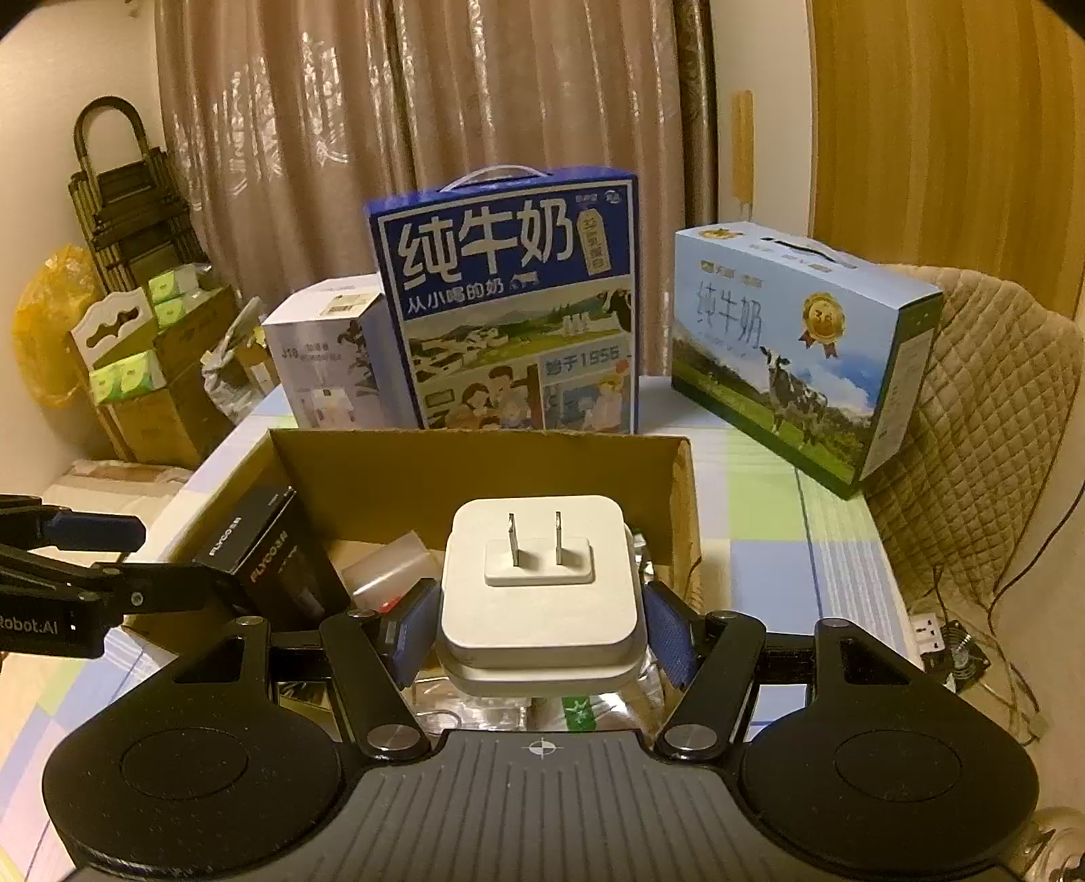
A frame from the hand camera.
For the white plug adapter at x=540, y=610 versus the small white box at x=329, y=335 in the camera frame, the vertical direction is down.
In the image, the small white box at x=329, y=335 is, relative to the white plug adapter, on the left.
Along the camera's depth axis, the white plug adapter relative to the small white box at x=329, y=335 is closer.
